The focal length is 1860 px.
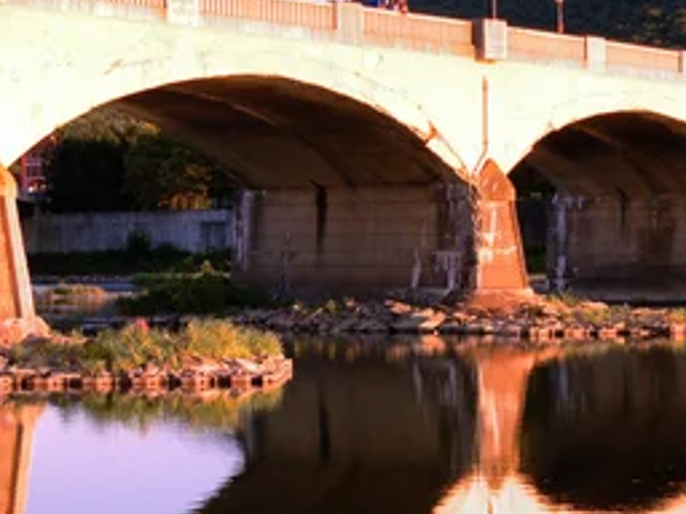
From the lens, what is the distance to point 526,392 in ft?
93.8

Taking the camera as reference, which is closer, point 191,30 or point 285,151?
point 191,30

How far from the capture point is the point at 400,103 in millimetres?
43240

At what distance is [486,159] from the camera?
4670 cm

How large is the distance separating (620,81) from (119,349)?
24555 mm

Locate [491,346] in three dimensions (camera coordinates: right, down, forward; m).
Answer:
(3.19, 1.93, 39.84)

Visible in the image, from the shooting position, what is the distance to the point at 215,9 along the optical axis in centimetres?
3794

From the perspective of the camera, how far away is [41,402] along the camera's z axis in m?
27.4

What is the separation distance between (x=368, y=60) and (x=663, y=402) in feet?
57.4

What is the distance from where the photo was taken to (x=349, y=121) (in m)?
44.6

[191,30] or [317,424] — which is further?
[191,30]

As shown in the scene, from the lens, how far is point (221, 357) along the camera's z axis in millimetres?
31110

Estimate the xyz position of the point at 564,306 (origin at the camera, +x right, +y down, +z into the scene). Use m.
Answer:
(5.35, 1.20, 44.82)

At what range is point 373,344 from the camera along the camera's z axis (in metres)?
41.0

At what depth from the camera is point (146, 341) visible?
30963mm

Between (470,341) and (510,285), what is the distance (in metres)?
5.08

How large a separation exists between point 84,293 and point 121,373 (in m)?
35.9

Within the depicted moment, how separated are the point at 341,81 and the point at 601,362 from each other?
9942mm

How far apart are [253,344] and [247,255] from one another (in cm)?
1942

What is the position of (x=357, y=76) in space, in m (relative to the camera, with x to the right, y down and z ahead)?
(0.33, -4.05, 41.74)

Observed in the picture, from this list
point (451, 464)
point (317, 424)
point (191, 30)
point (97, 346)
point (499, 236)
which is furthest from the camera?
point (499, 236)

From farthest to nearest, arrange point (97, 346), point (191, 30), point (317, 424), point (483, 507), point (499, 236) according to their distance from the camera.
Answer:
point (499, 236) → point (191, 30) → point (97, 346) → point (317, 424) → point (483, 507)

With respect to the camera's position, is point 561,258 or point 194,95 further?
point 561,258
